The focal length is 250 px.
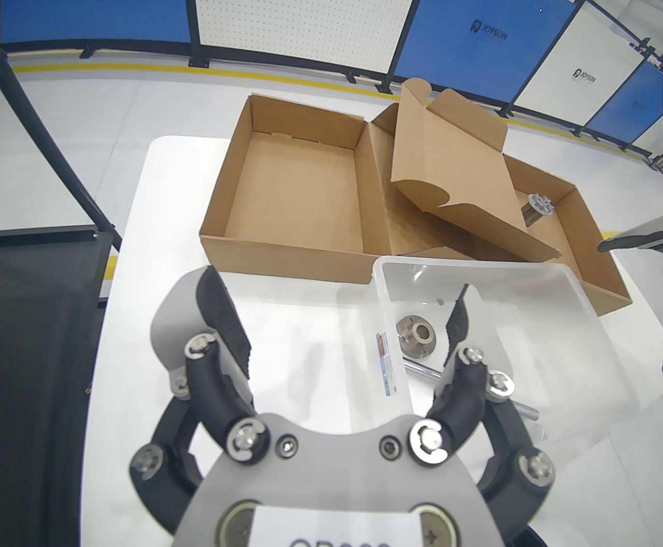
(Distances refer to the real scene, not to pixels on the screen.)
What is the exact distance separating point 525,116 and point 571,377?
10.290ft

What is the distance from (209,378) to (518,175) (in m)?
0.711

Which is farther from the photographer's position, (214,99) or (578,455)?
(214,99)

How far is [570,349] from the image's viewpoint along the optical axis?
0.313 m

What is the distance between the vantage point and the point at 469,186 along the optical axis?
397 millimetres

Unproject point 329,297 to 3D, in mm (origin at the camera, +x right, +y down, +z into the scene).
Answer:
(1, 30, 338)

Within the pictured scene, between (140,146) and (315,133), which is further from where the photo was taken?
(140,146)

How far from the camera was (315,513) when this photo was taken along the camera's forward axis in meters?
0.050

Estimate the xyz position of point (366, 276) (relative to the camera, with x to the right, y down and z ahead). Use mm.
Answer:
(52, 1, 334)

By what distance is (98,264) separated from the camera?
0.490 metres

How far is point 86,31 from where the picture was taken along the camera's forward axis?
1.330 meters

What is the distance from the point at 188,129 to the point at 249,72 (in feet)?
2.452

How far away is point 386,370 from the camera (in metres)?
0.234

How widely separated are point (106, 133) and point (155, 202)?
139.6 centimetres

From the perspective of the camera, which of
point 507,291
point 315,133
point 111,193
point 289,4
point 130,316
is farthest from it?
point 289,4

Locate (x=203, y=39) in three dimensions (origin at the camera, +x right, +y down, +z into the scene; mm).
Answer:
(-823, -1550, 1509)

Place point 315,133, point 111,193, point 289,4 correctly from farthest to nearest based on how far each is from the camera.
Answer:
point 289,4, point 111,193, point 315,133

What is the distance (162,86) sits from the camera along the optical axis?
1452mm

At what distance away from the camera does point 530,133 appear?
218.2cm

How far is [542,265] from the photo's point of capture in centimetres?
32.5

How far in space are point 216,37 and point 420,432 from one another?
2.292 m

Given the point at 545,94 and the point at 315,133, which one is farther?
the point at 545,94

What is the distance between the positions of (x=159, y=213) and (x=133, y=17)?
2.036 meters
